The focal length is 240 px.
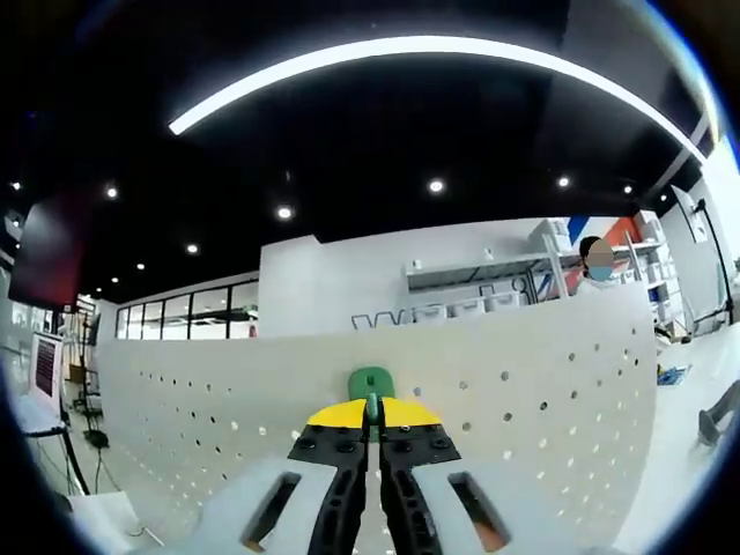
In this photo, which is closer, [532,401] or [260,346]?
[532,401]

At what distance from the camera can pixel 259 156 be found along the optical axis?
2.015m

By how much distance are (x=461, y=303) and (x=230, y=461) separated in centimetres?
203.6

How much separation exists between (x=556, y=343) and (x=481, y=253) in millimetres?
2802

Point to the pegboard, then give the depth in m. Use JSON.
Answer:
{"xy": [520, 416], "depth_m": 0.111}

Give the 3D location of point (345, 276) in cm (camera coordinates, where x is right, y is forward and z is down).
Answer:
(-32.6, 276.9, -10.5)

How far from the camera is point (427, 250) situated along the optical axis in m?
2.757

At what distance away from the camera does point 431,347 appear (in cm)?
13.3

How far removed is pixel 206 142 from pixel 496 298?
10.096ft

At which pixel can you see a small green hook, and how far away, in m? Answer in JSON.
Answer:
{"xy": [370, 383], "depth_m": 0.129}

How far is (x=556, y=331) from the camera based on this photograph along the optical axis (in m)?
0.121

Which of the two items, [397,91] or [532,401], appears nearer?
[532,401]

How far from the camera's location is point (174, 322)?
3621 mm

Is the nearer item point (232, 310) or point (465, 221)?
point (465, 221)

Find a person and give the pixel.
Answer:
(596, 265)

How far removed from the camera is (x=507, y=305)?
6.128 feet

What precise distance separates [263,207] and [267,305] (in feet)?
3.932

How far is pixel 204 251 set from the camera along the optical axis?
322.9cm

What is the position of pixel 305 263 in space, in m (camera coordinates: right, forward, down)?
(-0.789, 2.760, -0.268)

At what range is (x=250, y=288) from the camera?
11.567ft
